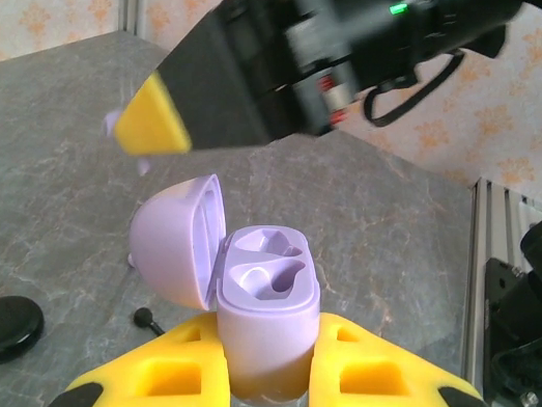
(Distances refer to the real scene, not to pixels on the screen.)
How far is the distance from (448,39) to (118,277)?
1.037 feet

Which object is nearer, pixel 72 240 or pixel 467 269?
pixel 72 240

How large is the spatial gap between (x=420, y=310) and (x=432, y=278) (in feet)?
0.187

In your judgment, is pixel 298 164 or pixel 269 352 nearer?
pixel 269 352

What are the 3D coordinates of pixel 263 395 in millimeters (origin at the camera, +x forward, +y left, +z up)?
(76, 1, -35)

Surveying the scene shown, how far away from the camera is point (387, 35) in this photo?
0.175 m

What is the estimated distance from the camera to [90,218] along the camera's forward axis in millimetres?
406

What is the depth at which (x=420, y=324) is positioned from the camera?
1.369 ft

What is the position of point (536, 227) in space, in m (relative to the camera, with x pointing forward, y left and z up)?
(0.382, -0.247, -0.022)

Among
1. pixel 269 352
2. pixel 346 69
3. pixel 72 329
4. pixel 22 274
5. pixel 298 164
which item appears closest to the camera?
pixel 269 352

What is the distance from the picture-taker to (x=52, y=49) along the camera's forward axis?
64.4 centimetres

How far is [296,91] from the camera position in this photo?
16.1 cm

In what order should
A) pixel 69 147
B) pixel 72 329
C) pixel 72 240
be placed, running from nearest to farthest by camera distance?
pixel 72 329 < pixel 72 240 < pixel 69 147

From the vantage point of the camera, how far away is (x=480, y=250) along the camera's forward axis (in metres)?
0.534

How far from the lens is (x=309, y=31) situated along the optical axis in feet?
0.491

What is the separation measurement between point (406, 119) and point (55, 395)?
0.622m

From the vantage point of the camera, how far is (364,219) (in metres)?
0.522

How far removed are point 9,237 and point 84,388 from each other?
14.55 inches

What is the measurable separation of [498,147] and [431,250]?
0.873ft

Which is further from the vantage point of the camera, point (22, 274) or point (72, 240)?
point (72, 240)

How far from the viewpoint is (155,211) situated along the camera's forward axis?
0.078 metres

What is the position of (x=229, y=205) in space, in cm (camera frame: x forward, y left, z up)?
(47.5, 4.8, -0.2)

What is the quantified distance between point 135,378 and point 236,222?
0.393 m
